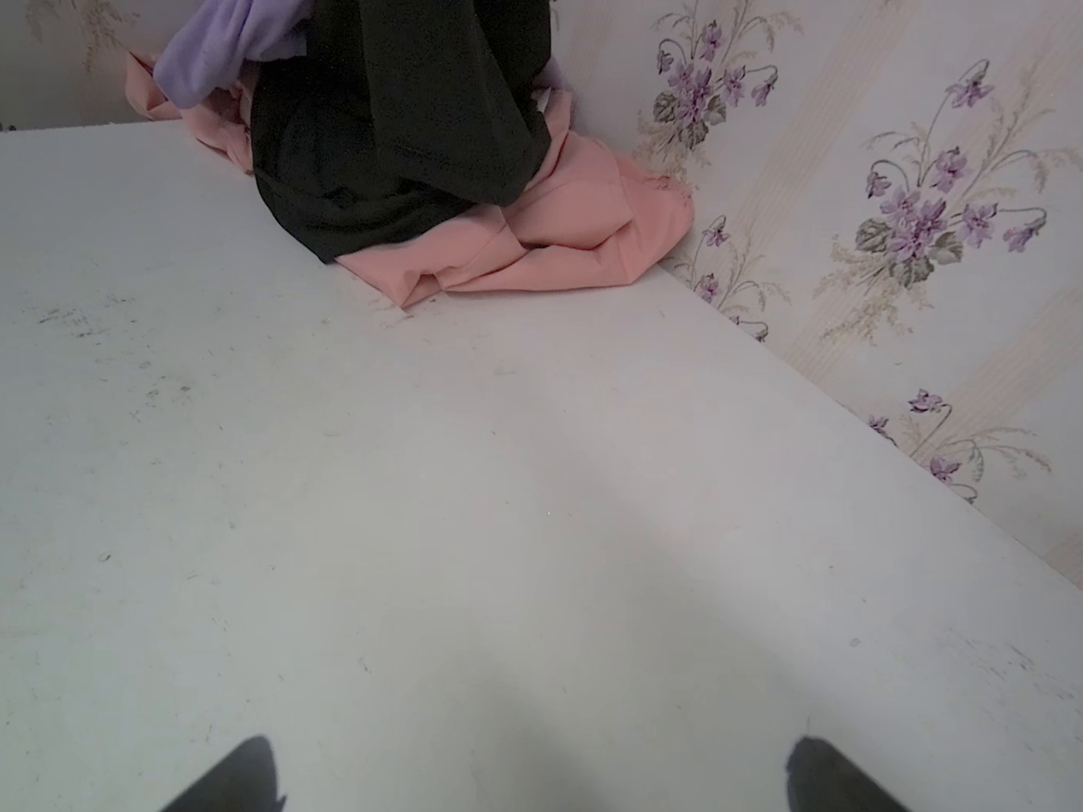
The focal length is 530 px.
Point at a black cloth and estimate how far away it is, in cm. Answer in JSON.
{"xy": [396, 125], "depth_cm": 32.1}
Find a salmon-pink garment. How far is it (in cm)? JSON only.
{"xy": [593, 222], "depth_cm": 41.5}
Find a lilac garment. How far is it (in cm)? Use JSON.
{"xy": [193, 66], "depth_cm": 36.9}
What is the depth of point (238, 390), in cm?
29.3
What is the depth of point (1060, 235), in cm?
34.0
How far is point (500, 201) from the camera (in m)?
0.360
